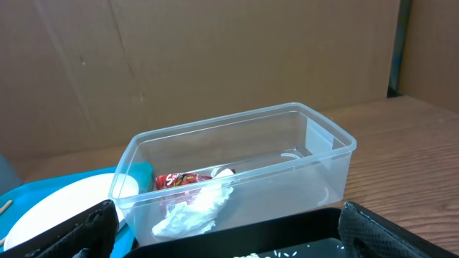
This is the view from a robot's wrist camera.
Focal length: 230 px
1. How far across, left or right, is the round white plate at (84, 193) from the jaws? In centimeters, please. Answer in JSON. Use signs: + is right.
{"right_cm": -26.2}
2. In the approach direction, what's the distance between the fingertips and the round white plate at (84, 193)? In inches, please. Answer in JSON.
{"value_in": 10.2}
